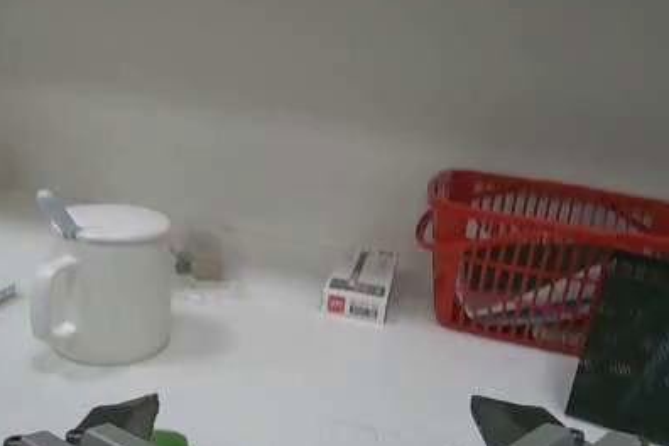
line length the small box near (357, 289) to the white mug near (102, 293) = 236 millimetres
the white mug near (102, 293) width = 99 millimetres
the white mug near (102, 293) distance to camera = 447 millimetres
